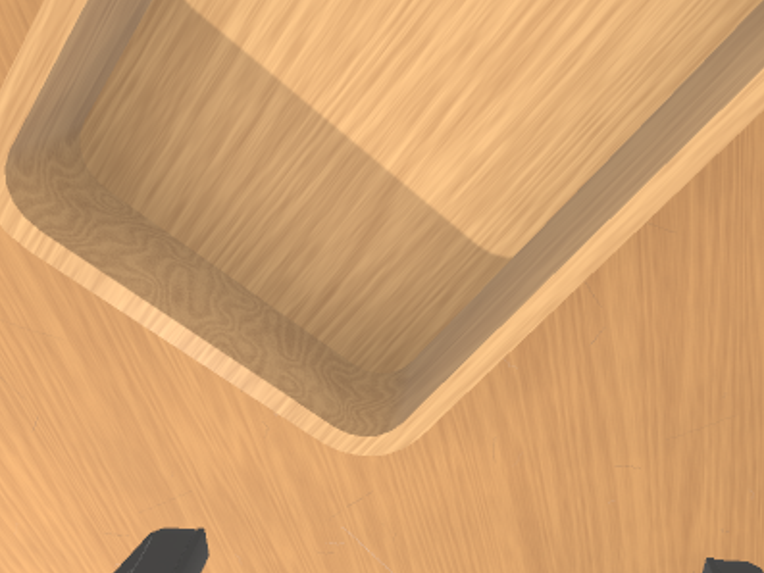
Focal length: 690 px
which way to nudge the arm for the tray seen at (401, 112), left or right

left

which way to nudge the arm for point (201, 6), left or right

left

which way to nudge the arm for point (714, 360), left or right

right

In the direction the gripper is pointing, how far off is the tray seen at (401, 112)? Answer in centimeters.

12.1 cm

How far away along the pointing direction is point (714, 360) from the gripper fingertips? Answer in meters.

0.127 m

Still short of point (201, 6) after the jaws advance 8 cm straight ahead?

yes

